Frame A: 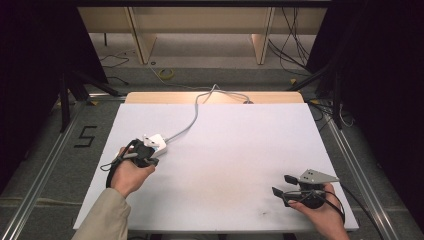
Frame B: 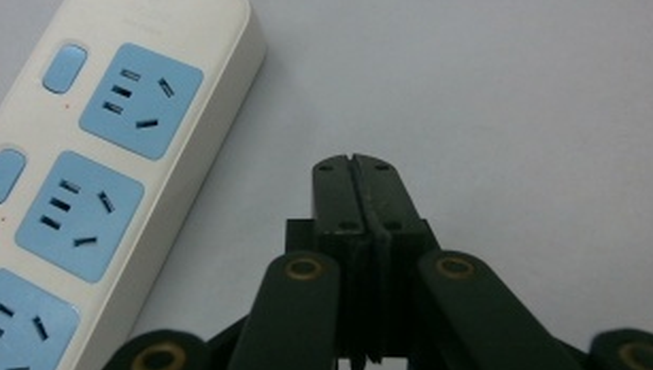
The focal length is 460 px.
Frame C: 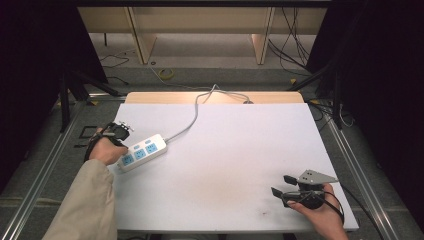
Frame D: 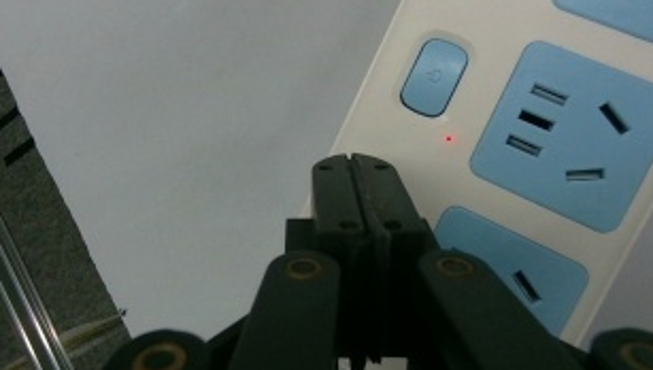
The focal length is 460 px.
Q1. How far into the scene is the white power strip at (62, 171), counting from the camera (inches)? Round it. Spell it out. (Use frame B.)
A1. six inches

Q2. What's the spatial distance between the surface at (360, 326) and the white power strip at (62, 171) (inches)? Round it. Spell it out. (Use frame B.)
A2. five inches

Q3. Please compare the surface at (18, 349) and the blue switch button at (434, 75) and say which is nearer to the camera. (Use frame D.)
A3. the blue switch button at (434, 75)

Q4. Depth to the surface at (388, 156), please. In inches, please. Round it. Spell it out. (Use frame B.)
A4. seven inches

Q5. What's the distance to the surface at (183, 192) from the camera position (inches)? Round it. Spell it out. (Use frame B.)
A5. six inches

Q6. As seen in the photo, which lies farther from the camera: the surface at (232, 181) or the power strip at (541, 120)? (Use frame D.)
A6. the surface at (232, 181)

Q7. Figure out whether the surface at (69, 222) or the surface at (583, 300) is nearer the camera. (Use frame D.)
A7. the surface at (583, 300)

